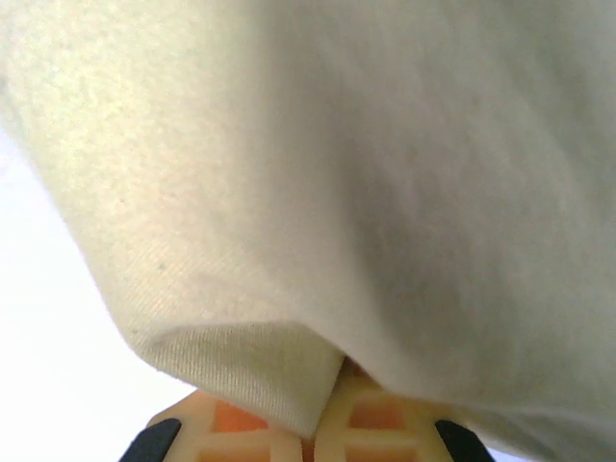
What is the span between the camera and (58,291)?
102 millimetres

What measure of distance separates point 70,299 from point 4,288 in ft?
0.052

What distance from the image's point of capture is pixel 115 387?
0.355 ft

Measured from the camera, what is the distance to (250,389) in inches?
2.45

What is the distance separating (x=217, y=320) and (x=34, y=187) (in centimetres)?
7.1

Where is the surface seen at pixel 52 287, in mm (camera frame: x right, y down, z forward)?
(-69, 14, 102)

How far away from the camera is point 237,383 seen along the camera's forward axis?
62 millimetres

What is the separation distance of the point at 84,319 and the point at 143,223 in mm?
58

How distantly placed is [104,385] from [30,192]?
0.187 ft

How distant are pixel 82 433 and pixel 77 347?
0.025 metres

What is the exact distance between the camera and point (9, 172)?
0.096 m

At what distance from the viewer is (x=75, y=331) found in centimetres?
10.4

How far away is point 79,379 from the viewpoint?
0.106 meters

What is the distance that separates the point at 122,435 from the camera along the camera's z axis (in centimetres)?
11.0

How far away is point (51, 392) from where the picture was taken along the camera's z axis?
0.104 meters

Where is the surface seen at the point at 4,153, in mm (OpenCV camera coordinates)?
(-78, -21, 96)

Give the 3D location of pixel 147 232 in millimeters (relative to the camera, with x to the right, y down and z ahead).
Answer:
(-28, 0, 65)
